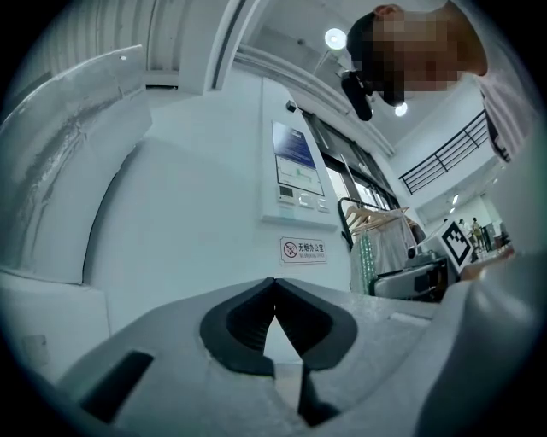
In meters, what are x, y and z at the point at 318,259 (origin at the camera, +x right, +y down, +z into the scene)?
(0.200, 0.193, 0.552)

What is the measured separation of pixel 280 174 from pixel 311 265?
0.45 metres

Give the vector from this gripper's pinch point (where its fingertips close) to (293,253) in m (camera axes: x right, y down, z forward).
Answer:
(0.072, 0.100, 0.404)

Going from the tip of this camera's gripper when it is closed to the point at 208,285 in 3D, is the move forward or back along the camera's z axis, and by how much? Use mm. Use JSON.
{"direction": "forward", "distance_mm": 235}

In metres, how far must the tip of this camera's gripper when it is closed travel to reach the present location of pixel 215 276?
0.35

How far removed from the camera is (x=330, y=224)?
24.46 inches

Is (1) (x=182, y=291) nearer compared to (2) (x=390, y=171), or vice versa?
(1) (x=182, y=291)

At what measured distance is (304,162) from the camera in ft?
2.53

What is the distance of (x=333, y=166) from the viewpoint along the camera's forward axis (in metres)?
1.80

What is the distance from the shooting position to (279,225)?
21.31 inches

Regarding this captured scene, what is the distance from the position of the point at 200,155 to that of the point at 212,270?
497mm

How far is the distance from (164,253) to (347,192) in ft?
6.63

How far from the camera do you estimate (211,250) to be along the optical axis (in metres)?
0.39

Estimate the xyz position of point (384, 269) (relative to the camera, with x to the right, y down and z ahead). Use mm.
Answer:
(764, 367, 699)

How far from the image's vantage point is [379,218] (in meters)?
0.73

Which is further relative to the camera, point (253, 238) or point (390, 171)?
point (390, 171)

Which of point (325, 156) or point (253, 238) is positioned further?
point (325, 156)

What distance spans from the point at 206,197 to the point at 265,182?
10.01 inches

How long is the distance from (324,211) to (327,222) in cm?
6.2

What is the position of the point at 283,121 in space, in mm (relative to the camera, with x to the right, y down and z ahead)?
(79, -827, 968)

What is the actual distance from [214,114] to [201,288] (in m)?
0.99

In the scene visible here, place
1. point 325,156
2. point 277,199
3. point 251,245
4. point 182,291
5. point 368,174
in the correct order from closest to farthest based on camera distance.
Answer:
point 182,291
point 251,245
point 277,199
point 325,156
point 368,174

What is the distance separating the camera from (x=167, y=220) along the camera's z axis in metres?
0.36

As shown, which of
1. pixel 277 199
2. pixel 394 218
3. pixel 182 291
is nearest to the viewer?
pixel 182 291

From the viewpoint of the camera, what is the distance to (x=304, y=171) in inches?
28.63

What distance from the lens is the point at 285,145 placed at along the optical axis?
2.551ft

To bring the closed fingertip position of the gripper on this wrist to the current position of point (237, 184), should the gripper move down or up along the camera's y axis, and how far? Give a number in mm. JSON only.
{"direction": "up", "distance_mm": 192}
